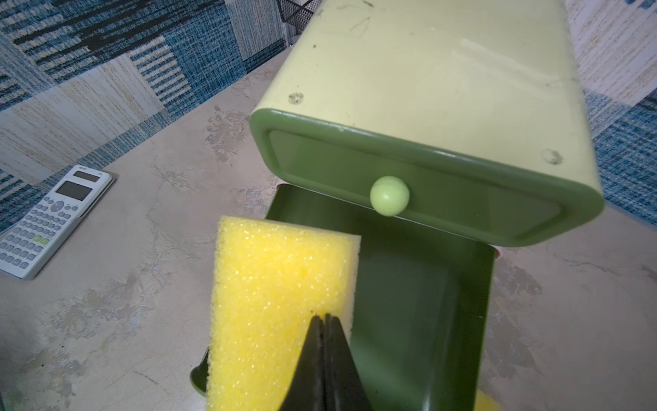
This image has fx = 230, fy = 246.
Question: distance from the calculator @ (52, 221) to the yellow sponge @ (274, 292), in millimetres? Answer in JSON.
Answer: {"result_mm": 462}

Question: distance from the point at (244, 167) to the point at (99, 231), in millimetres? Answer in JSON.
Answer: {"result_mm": 238}

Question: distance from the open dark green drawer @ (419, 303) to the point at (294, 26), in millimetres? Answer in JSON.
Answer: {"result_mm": 649}

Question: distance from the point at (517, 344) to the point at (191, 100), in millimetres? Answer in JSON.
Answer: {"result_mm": 710}

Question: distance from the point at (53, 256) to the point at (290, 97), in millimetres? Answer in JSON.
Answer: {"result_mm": 450}

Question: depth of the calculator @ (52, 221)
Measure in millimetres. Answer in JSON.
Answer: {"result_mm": 353}

